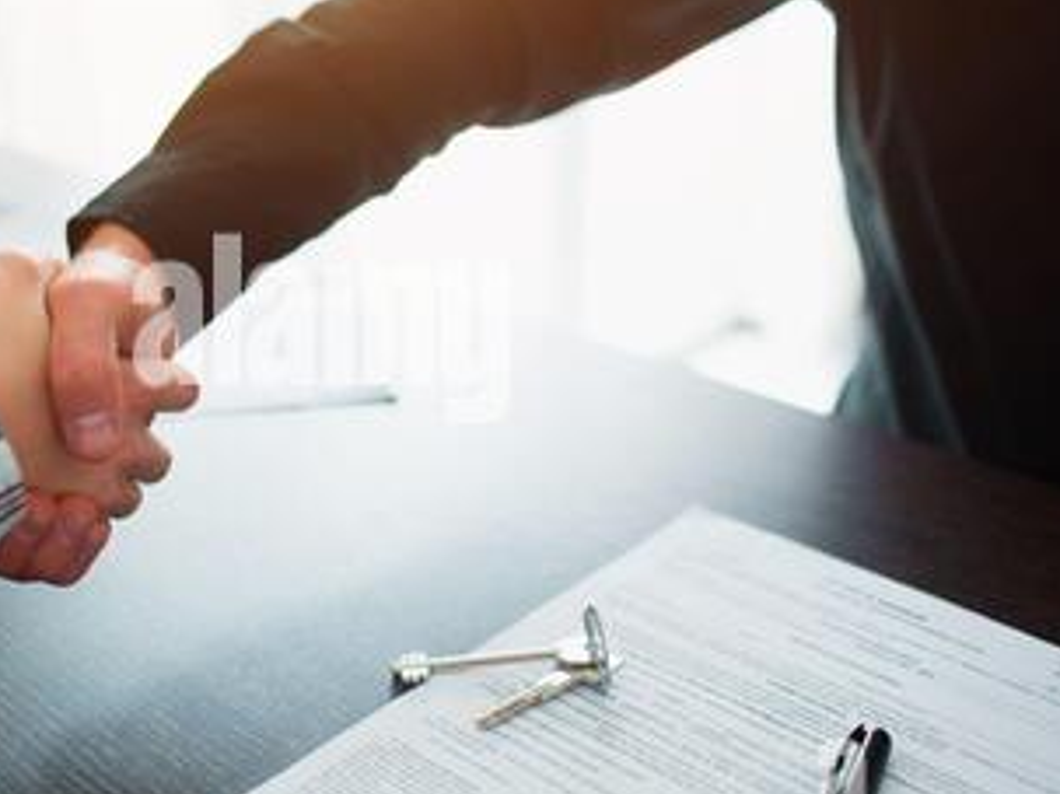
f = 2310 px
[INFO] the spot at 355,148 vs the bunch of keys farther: spot at 355,148
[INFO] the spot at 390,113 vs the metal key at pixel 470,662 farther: spot at 390,113
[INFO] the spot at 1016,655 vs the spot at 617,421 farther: spot at 617,421
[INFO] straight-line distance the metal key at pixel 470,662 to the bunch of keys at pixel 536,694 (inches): 1
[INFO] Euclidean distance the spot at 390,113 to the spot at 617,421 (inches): 6
